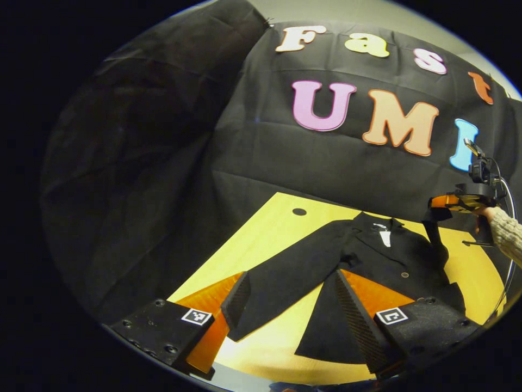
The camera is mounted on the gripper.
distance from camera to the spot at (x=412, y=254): 32.4 cm
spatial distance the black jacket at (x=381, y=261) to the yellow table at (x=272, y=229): 31.3 cm
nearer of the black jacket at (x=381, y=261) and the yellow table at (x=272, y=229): The black jacket
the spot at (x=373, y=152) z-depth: 59.2 cm
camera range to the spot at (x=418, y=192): 52.1 cm
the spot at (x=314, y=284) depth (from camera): 28.4 cm
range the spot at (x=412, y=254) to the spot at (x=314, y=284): 33.2 cm
